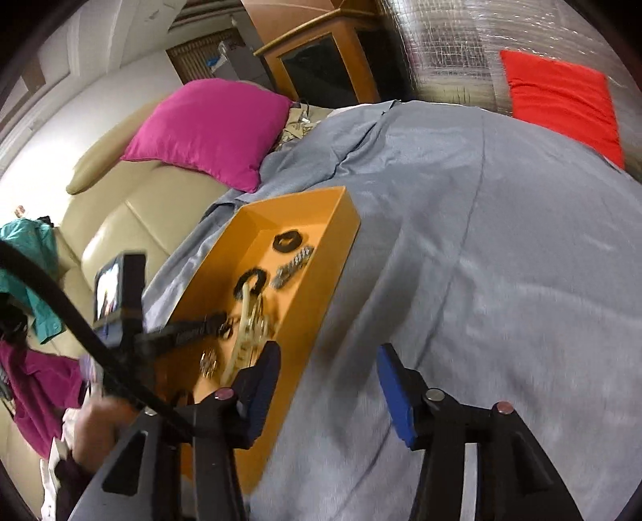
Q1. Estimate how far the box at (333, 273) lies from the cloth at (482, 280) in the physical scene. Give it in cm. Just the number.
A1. 17

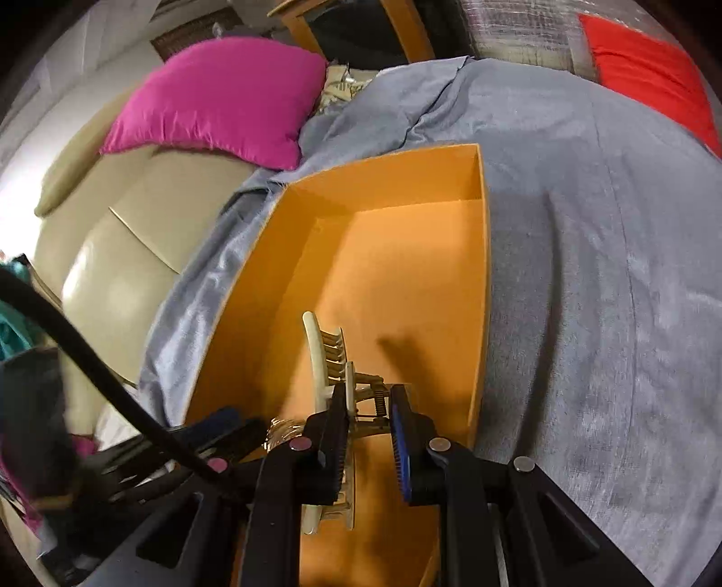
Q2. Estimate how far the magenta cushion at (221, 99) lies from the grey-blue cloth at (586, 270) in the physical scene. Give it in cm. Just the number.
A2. 51

